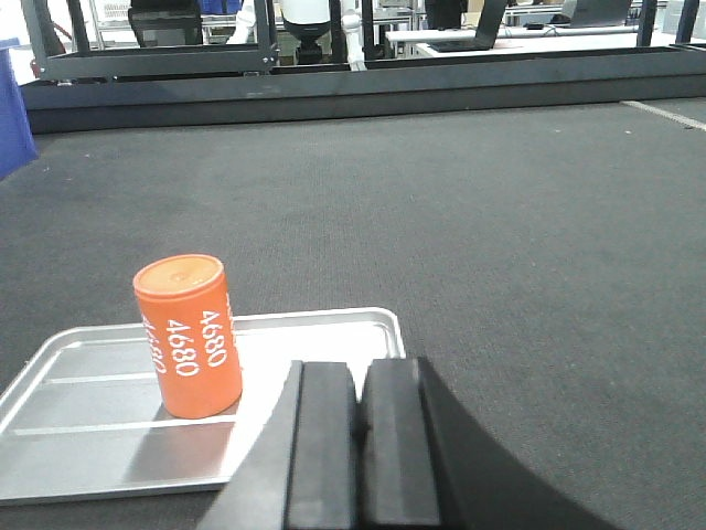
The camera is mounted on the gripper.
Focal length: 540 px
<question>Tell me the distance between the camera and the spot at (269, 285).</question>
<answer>It's about 44 cm away.</answer>
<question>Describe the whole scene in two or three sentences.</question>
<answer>An orange cylinder with white numbers printed on it stands in a shallow silver tray on a dark grey surface, with dark gripper fingers in the foreground. A dark frame runs along the far edge of the surface. Behind it are a chair, white robot-like equipment and a white desk with laptops.</answer>
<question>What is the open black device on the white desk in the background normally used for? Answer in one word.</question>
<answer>Computing</answer>
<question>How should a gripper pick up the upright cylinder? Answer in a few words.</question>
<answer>Grip its sides, lift straight up</answer>
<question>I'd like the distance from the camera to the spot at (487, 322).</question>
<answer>Looks like 38 cm.</answer>
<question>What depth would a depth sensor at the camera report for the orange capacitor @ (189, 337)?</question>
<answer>Somewhere near 28 cm.</answer>
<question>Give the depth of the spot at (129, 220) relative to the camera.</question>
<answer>It's 58 cm away.</answer>
